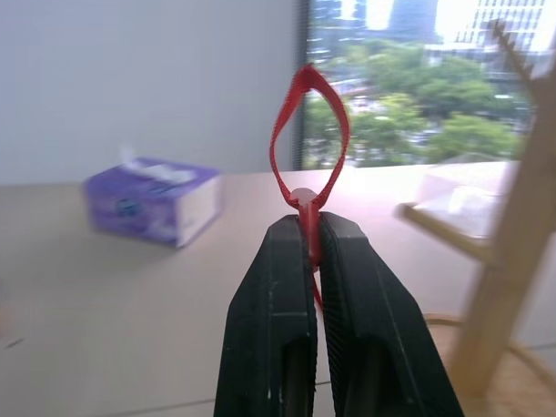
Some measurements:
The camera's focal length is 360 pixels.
Operator: Do you think pixel (545, 402) or pixel (547, 136) is closer to the camera?
Robot: pixel (547, 136)
Operator: Pixel (475, 366) and pixel (393, 295): which of them is farther from the lens?
Robot: pixel (475, 366)
Operator: depth of pixel (439, 228)
Report lengths in millimeters. Digits only.
Robot: 238
Operator: depth check: pixel (540, 137) vs pixel (400, 317), which is farther
Robot: pixel (540, 137)
Operator: Pixel (547, 136) to pixel (393, 295), how far (millimeters)? Digits only.
Robot: 144
